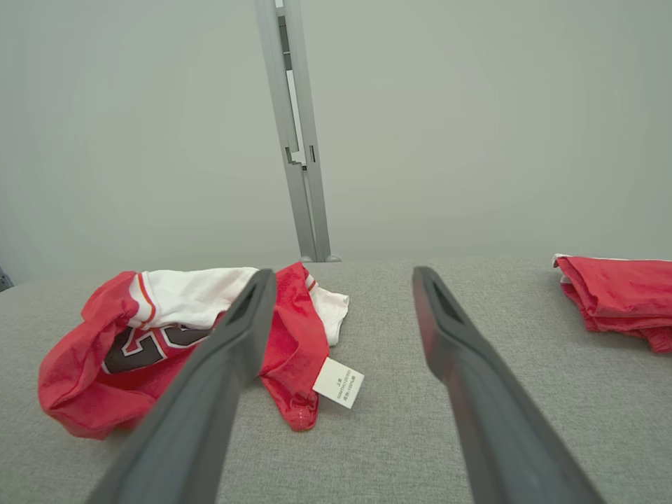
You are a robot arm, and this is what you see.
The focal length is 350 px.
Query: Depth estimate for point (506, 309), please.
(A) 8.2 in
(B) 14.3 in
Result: B
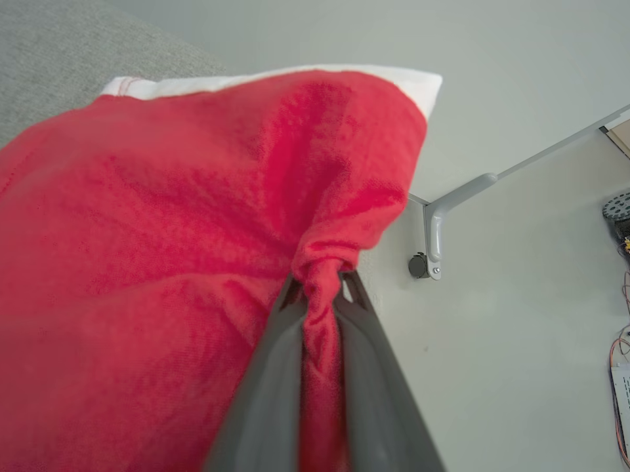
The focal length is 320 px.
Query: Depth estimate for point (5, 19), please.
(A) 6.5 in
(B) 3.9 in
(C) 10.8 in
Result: A
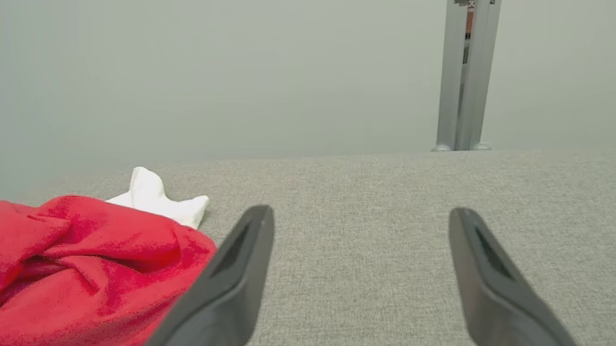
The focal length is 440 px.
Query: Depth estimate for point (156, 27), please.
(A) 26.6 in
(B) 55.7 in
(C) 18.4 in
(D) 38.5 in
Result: A
